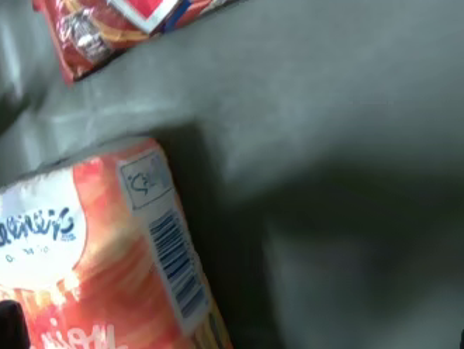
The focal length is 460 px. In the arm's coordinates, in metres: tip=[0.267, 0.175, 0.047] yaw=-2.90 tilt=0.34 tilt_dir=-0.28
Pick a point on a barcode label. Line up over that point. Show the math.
Barcode label: at (175, 252)
Spot straight below the gripper: (271, 264)
Error right in the image: about -0.021 m
Error up in the image: about 0.007 m
Image right, in the arm's axes = (cos(yaw), sin(yaw)) = (cos(-2.90), sin(-2.90)) = (-0.971, -0.239)
Image up, in the arm's axes = (-sin(yaw), cos(yaw)) = (0.239, -0.971)
Move = error right * image right + error up * image up = -0.021 * (-0.971, -0.239) + 0.007 * (0.239, -0.971) = (0.022, -0.002) m
Target = tip + move = (0.267, 0.175) + (0.022, -0.002) = (0.289, 0.173) m
Distance to move = sqrt(0.022^2 + (-0.002)^2) = 0.022 m
Lined up before moving (within 0.02 m)? 0.022 >= 0.02, so no
